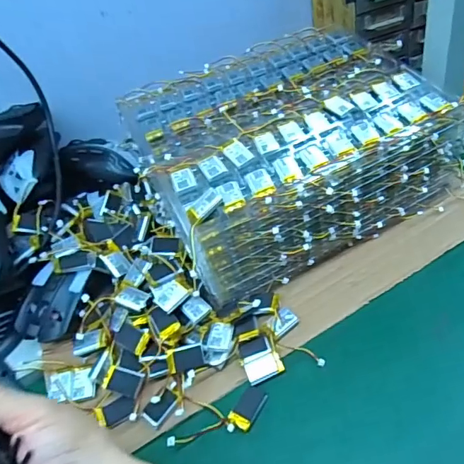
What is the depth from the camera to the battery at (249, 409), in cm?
36.3
